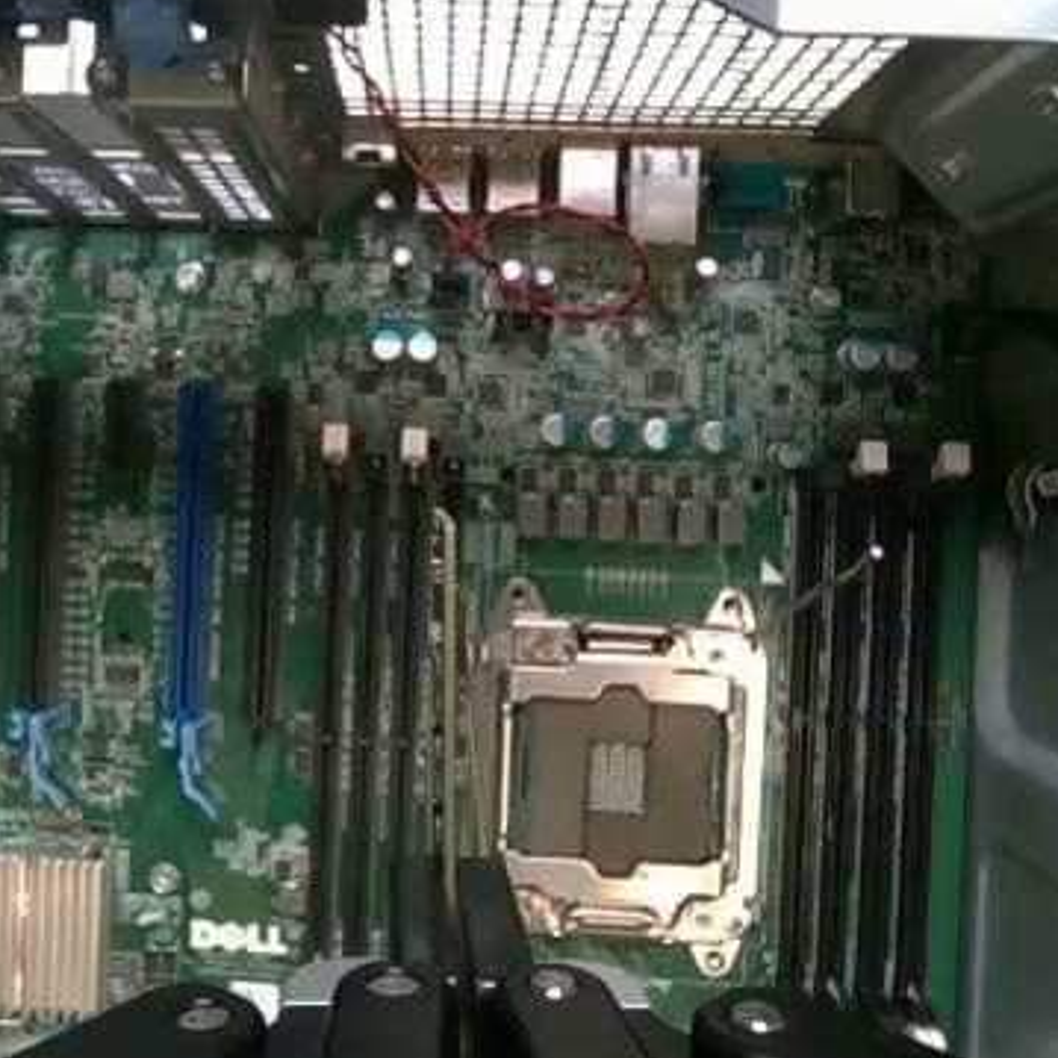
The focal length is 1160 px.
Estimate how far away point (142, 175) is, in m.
0.267
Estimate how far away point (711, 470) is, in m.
0.310
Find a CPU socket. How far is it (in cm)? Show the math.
Location: (632, 776)
Endpoints: (613, 934), (626, 625)
Size in pixels = √((626 − 613)² + (934 − 625)²) = 309 px
Physical size ≈ 8.2 cm
Depth = focal length × physical size / size in pixels = 1160 × 8.2 / 309 = 30.8 cm
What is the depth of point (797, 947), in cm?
30.5
